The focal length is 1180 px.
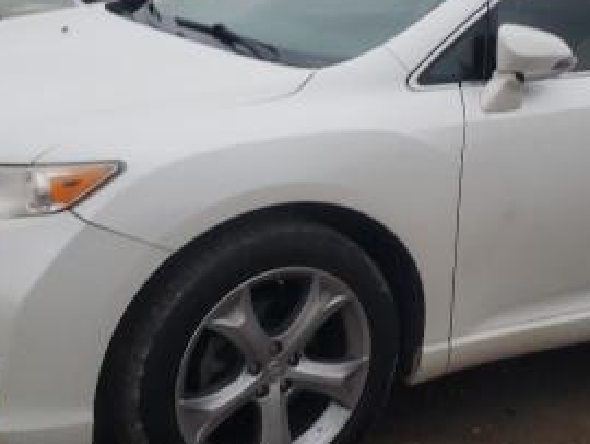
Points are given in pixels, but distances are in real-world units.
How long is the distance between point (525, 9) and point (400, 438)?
4.40 ft

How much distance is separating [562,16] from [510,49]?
49 cm

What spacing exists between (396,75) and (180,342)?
92cm

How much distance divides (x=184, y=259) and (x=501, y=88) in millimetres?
998

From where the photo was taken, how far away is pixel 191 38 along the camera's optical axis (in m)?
3.58

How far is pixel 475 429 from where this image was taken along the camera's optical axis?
3.66 meters

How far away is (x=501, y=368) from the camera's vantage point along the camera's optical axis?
13.6ft

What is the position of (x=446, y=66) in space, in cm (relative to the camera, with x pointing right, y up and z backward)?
(42, 43, -323)

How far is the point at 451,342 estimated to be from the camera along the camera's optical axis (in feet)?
10.9

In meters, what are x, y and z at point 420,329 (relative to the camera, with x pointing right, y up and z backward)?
(0.35, -0.30, -3.25)

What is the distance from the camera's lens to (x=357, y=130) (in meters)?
3.03

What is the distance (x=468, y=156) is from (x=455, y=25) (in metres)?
0.38

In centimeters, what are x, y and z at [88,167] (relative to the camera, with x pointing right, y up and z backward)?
(-46, 12, -274)

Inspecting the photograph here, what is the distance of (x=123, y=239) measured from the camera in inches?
108

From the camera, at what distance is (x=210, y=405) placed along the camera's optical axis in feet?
9.72

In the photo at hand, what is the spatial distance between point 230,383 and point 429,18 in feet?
3.75

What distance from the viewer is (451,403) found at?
3.84 meters

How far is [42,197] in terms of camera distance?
8.96 feet
